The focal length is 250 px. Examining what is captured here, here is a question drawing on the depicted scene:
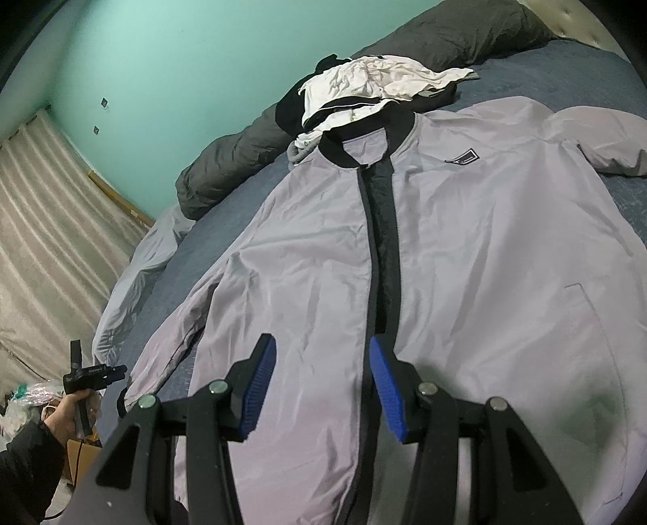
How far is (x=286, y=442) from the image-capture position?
0.16 m

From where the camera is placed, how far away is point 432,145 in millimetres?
293

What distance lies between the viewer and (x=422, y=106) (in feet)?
1.37

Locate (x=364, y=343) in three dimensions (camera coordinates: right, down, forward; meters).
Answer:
(0.031, 0.050, 0.180)

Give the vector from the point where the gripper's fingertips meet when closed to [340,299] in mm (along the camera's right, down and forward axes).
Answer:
(15, -16, 94)

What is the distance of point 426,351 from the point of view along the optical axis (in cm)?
14.4

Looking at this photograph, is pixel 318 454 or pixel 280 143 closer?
pixel 318 454

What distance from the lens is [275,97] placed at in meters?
0.91

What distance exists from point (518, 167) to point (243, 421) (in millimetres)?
273

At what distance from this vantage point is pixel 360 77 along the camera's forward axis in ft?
1.70

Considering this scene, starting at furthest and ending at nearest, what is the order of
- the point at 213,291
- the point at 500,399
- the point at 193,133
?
the point at 193,133 > the point at 213,291 > the point at 500,399

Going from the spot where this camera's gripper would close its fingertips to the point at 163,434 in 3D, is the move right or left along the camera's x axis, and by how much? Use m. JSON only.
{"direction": "left", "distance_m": 0.055}

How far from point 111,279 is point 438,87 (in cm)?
204.7

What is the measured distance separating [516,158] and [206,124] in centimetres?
137.7

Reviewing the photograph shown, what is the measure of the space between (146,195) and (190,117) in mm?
776

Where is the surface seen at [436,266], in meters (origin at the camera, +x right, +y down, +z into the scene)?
(0.087, -0.008, 0.177)

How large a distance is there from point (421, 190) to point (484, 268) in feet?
0.38

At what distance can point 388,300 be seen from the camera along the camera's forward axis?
192 millimetres

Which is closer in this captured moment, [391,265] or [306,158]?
[391,265]

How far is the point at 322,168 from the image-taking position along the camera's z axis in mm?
427

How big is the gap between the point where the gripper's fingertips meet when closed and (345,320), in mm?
78

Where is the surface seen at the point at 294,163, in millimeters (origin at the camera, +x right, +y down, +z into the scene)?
(-71, -285, 577)

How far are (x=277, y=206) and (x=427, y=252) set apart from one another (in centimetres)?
29.6

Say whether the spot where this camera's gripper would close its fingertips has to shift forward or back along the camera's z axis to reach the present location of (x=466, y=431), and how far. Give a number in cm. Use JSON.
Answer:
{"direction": "back", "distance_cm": 6.7}

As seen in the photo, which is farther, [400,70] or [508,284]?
[400,70]

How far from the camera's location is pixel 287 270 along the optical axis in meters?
0.29

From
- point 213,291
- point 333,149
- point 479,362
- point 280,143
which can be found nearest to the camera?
point 479,362
